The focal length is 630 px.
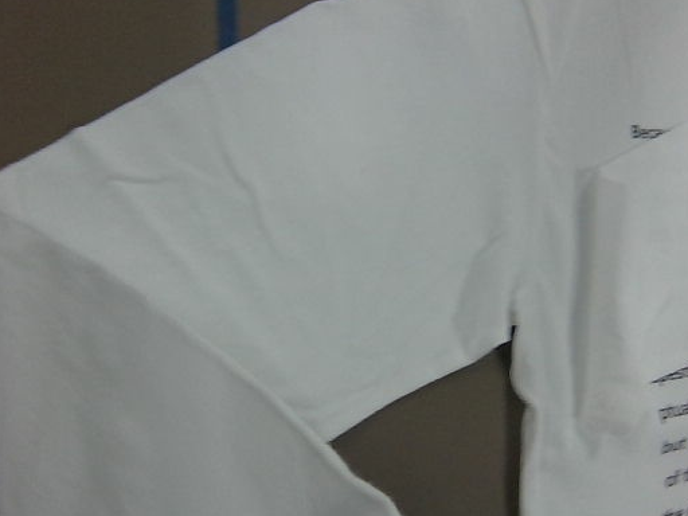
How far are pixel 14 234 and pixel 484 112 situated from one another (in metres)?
0.25

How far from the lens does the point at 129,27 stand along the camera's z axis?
301 mm

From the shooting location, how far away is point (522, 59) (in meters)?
0.38

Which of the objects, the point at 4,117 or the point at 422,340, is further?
the point at 422,340

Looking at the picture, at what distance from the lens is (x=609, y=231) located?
15.21 inches

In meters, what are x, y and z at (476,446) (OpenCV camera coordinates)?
(0.072, 0.103, 0.335)

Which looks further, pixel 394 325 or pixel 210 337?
pixel 394 325

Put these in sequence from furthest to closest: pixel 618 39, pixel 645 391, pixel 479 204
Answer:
pixel 618 39
pixel 645 391
pixel 479 204

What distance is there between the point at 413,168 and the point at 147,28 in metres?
0.15

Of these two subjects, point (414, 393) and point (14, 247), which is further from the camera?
point (414, 393)

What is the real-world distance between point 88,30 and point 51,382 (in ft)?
0.52

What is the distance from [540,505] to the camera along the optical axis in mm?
343

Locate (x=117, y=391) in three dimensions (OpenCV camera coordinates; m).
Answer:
(-0.100, 0.059, 0.276)

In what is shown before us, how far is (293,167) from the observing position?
1.048 ft

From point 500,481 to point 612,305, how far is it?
129 millimetres

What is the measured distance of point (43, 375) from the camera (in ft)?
0.88

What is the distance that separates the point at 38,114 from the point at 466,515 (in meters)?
0.29

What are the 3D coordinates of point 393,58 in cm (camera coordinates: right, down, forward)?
(2.7, -11.0, 34.8)

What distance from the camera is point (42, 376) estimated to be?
0.27m

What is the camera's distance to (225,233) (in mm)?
303

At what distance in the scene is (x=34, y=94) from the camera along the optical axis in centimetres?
28.2

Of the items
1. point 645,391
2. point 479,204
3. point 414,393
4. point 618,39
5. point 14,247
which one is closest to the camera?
point 14,247

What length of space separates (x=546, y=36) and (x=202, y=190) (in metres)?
0.23
